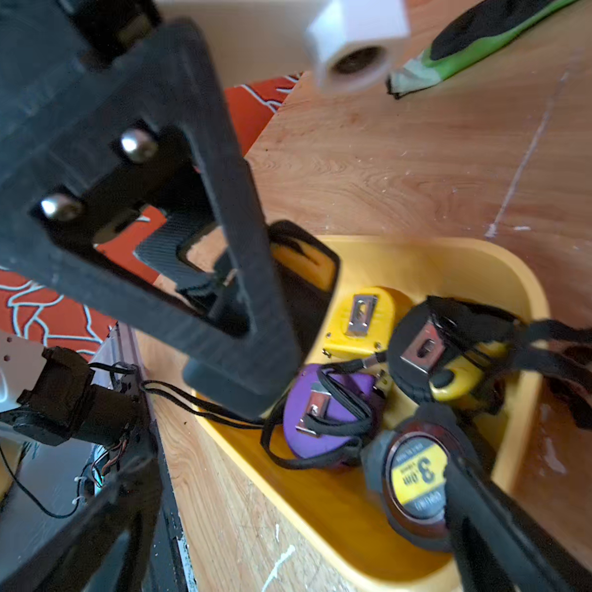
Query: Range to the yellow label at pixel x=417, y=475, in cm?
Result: 15.7
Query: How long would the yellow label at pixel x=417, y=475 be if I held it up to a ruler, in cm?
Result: 3.1
